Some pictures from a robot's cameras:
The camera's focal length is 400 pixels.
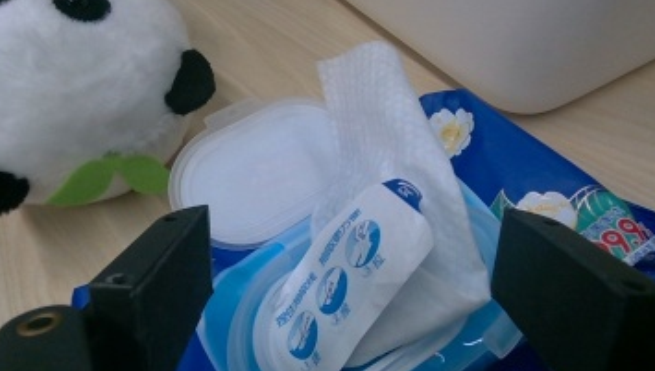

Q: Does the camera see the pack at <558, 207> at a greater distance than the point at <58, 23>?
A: No
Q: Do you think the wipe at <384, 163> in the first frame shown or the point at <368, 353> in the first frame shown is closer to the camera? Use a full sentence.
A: Between the wipe at <384, 163> in the first frame shown and the point at <368, 353> in the first frame shown, the lens is nearest to the point at <368, 353> in the first frame shown.
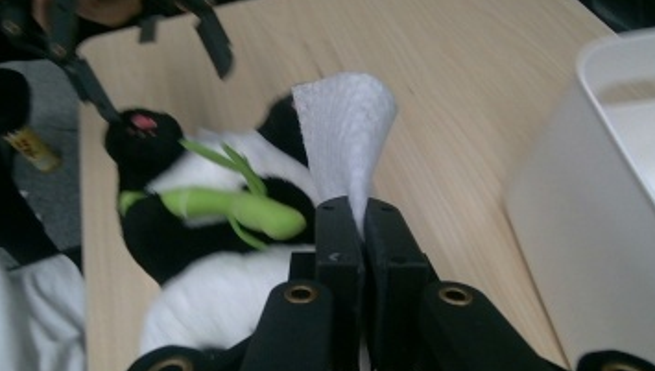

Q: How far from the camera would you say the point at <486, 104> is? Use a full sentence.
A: Along the camera's viewing axis, the point at <486, 104> is 418 mm out.
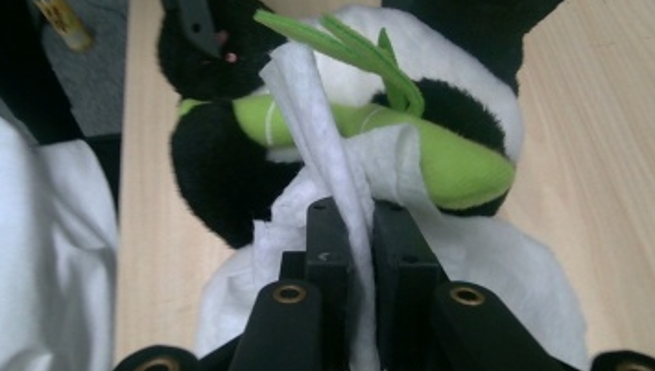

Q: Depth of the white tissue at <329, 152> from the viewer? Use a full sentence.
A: From the lens, the white tissue at <329, 152> is about 95 mm away.
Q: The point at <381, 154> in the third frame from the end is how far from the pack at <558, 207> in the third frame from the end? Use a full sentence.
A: The vector from the pack at <558, 207> in the third frame from the end to the point at <381, 154> in the third frame from the end has a length of 62 mm.
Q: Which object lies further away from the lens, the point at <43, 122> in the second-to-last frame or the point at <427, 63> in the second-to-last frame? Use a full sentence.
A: Given the point at <43, 122> in the second-to-last frame and the point at <427, 63> in the second-to-last frame, the farther one from the lens is the point at <43, 122> in the second-to-last frame.
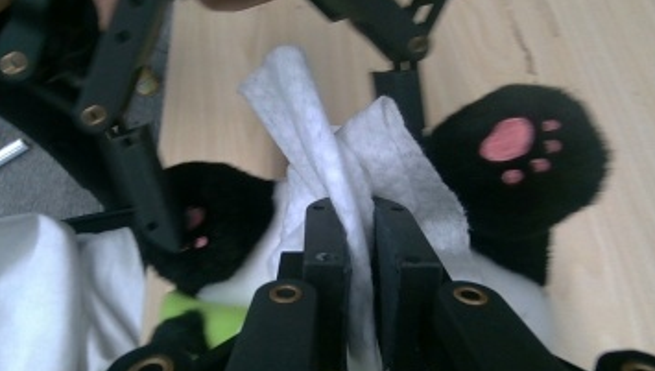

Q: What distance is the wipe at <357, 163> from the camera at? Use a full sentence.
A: The picture puts the wipe at <357, 163> at a depth of 109 mm.
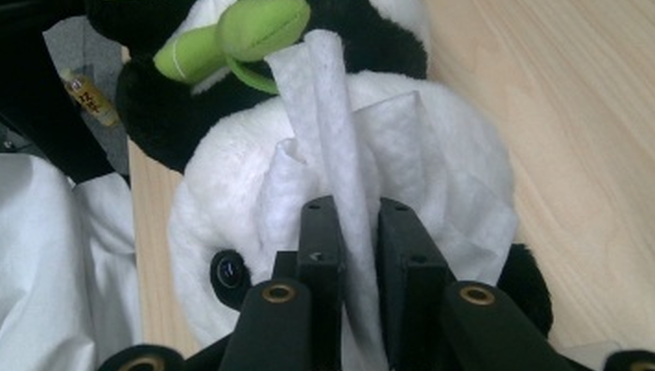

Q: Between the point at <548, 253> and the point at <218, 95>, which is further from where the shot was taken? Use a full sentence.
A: Between the point at <548, 253> and the point at <218, 95>, the one that lies farther from the camera is the point at <548, 253>.
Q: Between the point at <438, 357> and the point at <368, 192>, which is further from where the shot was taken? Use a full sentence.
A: Of the point at <368, 192> and the point at <438, 357>, the one farther from the camera is the point at <368, 192>.
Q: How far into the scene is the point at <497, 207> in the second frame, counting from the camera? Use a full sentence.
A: The distance between the camera and the point at <497, 207> in the second frame comes out to 352 mm.
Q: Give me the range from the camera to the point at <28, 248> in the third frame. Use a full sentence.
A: By my estimate, the point at <28, 248> in the third frame is 254 mm from the camera.
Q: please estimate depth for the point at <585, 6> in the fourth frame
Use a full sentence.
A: The point at <585, 6> in the fourth frame appears at a camera distance of 290 mm.
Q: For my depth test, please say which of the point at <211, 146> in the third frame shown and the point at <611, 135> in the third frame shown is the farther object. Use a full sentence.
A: Between the point at <611, 135> in the third frame shown and the point at <211, 146> in the third frame shown, the one that lies farther from the camera is the point at <611, 135> in the third frame shown.
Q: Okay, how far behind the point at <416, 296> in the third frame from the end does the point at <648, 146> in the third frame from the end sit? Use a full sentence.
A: From the camera, the point at <648, 146> in the third frame from the end is more distant than the point at <416, 296> in the third frame from the end by 178 mm.
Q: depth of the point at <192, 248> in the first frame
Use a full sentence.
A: Seen from the camera, the point at <192, 248> in the first frame lies at a depth of 85 mm.
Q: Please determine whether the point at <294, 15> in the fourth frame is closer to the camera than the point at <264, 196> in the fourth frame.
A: No
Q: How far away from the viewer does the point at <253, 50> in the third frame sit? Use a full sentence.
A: The point at <253, 50> in the third frame has a depth from the camera of 150 mm.
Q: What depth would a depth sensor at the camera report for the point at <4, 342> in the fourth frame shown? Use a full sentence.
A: The estimated depth of the point at <4, 342> in the fourth frame shown from the camera is 266 mm.
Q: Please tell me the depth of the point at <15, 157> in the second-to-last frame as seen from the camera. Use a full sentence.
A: From the lens, the point at <15, 157> in the second-to-last frame is about 1104 mm away.
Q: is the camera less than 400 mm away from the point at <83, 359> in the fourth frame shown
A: Yes
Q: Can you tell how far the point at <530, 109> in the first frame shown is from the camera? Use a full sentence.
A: The point at <530, 109> in the first frame shown appears at a camera distance of 232 mm.
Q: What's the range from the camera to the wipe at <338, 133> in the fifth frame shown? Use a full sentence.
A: The depth of the wipe at <338, 133> in the fifth frame shown is 93 mm.
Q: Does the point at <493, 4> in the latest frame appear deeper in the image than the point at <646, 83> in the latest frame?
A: Yes
